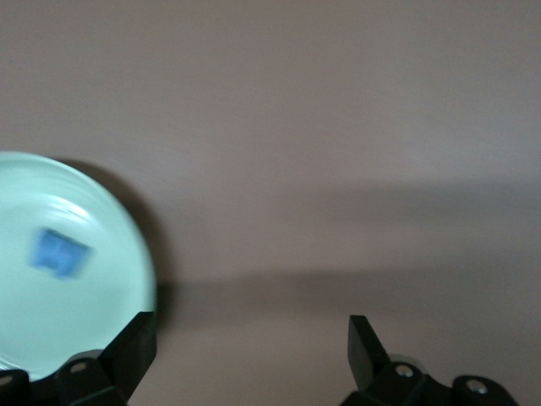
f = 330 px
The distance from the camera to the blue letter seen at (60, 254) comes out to 255 millimeters.
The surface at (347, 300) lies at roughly 263 millimeters from the camera.
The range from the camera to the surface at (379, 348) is 119 millimeters.
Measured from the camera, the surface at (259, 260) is 263 millimeters away.
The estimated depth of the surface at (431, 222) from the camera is 258 millimeters.
